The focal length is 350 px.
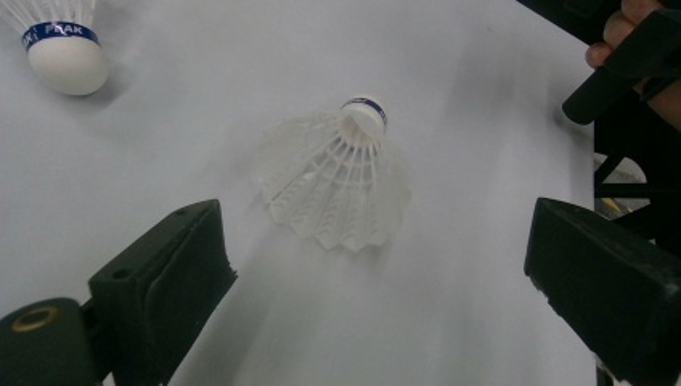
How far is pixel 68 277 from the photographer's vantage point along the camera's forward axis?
0.120 metres

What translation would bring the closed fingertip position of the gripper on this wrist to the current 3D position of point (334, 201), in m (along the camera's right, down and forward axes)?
(-0.013, -0.003, 0.057)

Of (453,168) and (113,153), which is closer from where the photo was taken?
(113,153)

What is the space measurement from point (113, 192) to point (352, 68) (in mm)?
153

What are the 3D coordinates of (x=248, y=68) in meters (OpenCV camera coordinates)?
(-0.052, -0.070, 0.194)

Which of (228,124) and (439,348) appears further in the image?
(228,124)

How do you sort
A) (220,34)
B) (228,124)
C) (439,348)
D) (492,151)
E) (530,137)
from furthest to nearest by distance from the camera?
(530,137), (492,151), (220,34), (228,124), (439,348)

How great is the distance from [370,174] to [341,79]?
0.226ft

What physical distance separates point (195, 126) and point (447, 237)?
137 mm

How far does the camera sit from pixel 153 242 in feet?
0.236

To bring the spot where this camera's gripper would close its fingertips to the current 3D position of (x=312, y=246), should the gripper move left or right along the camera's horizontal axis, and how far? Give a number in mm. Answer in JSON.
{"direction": "left", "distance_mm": 22}

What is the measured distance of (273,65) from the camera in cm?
20.2

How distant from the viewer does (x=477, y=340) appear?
0.519 ft

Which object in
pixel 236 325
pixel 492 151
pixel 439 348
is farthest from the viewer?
pixel 492 151

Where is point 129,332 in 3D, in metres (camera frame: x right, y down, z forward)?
(-0.037, 0.025, 0.061)

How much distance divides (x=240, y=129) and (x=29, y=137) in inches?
3.25

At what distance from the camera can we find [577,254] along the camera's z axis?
71 mm

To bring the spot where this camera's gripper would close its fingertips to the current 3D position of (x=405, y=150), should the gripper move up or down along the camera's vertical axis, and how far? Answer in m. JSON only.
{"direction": "up", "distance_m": 0.032}

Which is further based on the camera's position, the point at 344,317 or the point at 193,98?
the point at 193,98

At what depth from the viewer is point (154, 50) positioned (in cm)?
17.9

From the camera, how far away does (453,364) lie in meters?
0.149

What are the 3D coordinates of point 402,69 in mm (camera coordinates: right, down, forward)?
(42, -85, 240)

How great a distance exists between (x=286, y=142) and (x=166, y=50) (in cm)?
8.1

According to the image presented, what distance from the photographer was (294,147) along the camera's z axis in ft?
0.585

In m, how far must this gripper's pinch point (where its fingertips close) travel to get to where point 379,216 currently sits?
0.062

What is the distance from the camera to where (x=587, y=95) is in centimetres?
24.1

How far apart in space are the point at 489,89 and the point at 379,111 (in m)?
0.131
